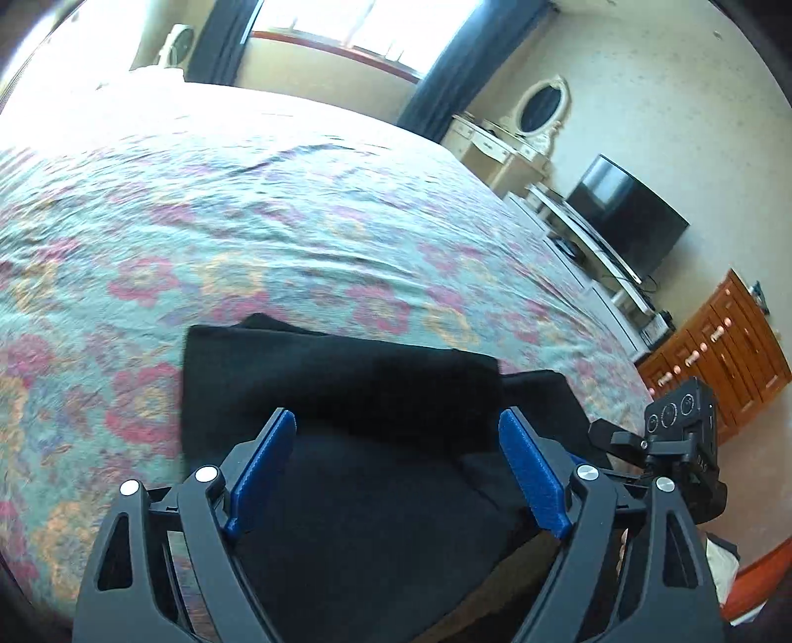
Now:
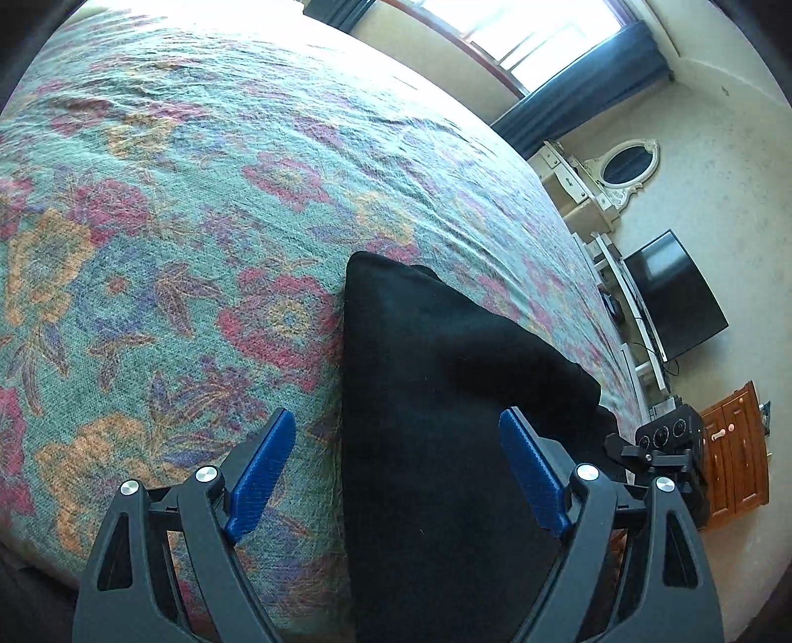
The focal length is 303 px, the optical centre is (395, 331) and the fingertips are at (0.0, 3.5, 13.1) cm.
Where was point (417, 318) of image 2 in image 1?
[234, 372]
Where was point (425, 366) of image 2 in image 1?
[251, 413]
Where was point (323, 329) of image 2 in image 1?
[178, 402]
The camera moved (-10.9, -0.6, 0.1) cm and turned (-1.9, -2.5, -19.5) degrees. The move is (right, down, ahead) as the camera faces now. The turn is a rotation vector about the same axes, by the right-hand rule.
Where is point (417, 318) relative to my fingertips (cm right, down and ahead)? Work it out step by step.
Match in image 1: (234, 372)
Lens distortion: noticeable, but triangulation still works here
Corrected for the turn = (234, 372) rotated by (1.9, 2.5, 19.5) degrees = (248, 309)
Shift in x = 248 - 417 = -169 px
Pixels from centre = 248 - 395 = -147 px
Depth = (focal length * move right - pixels from centre * move ahead) / shift = (303 * (-10.9) - (-147) * 0.1) / (-169) = (-3302.7 - (-14.7)) / (-169) = -3288 / (-169) = 19.5 cm
Right of the camera = (x - centre x) * depth / focal length = (417 - 395) * 19.5 / 303 = 1.4 cm
Down from the camera = (y - centre y) * depth / focal length = (318 - 331) * 19.5 / 303 = -0.8 cm
Offset = (right, down, depth) - fingertips = (1.4, -0.8, 19.5) - (0.0, 3.5, 13.1) = (1.4, -4.3, 6.4) cm
Between the fingers? no
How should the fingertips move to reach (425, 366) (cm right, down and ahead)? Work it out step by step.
Match in image 1: (251, 413)
Lens distortion: too large to triangulate
Depth by eye ≈ 18.6 cm
Right of the camera = (x - centre x) * depth / focal length = (425 - 395) * 18.6 / 303 = 1.8 cm
Down from the camera = (y - centre y) * depth / focal length = (366 - 331) * 18.6 / 303 = 2.1 cm
Offset = (right, down, depth) - fingertips = (1.8, 2.1, 18.6) - (0.0, 3.5, 13.1) = (1.8, -1.4, 5.5) cm
Between the fingers? no
